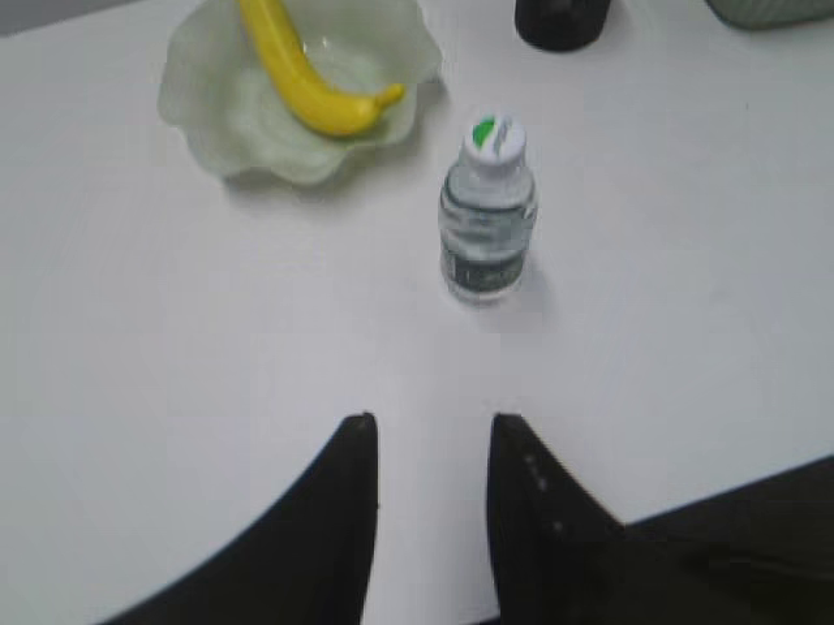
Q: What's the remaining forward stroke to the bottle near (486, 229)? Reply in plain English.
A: Projected onto the approach axis, the distance from the fingertips to the bottle near (486, 229) comes to 24.5 cm.
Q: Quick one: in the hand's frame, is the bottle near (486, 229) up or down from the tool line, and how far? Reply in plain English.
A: The TCP, moving up or down in the gripper's own frame to center on the bottle near (486, 229), needs to go 2.5 cm down.
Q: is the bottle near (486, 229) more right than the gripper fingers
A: Yes.
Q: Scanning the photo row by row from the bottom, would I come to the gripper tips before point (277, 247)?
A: Yes.
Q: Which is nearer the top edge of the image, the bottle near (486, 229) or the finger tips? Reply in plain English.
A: The bottle near (486, 229) is closer to the top edge than the finger tips.
